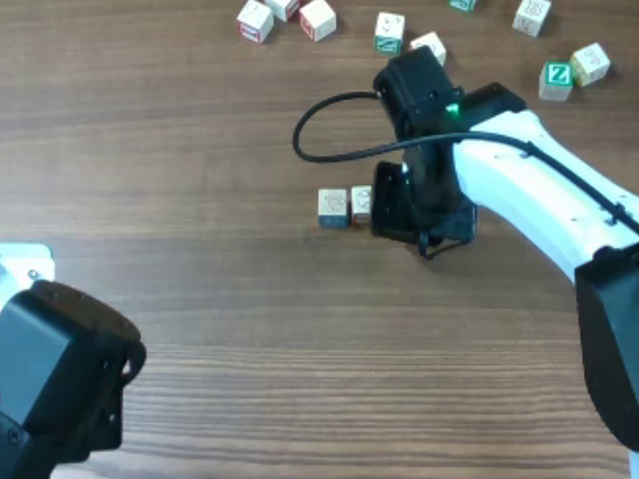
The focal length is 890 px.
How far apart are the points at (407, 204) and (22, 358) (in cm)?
48.6
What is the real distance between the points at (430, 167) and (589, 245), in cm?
18.6
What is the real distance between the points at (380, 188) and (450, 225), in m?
0.075
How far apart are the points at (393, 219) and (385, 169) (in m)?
0.051
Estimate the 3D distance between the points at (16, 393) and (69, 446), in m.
0.148
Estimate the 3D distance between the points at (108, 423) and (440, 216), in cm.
37.2
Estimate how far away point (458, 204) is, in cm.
77.4
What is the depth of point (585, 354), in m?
0.544
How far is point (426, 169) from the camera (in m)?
0.676
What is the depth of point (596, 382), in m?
0.545
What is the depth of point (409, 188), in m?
0.801
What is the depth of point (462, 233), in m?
0.838
